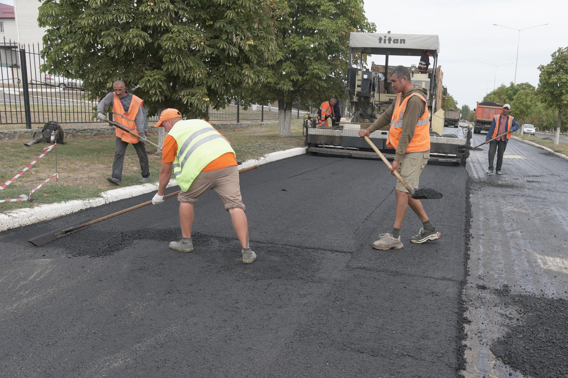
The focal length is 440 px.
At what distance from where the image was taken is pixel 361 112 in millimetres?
12859

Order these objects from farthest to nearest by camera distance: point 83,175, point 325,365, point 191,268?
point 83,175, point 191,268, point 325,365

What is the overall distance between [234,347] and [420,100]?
3.00m

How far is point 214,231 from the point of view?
16.4 ft

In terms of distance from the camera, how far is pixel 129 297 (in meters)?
3.31

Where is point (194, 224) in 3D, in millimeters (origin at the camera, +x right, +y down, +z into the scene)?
(-1071, 420, 5258)

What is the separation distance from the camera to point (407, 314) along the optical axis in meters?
3.14

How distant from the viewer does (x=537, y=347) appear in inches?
109

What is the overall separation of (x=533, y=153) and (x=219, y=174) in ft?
57.4

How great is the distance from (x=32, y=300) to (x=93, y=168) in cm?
517

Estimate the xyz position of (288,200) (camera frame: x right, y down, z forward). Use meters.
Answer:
(0.07, 0.18, 6.63)

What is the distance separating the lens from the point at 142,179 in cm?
732

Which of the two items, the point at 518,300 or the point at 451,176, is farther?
the point at 451,176

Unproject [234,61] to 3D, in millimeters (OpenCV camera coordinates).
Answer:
(-1070, -2749, 9516)

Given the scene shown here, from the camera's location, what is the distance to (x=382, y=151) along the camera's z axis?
12141 millimetres

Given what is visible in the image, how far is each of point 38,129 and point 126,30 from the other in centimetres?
421

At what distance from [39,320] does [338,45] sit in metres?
13.9

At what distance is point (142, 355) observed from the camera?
2.56 m

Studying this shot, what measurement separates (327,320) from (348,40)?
1423cm

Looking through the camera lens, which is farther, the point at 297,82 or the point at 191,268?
the point at 297,82

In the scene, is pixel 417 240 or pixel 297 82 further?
pixel 297 82

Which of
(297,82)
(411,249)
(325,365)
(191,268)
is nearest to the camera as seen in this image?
(325,365)

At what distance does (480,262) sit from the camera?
168 inches
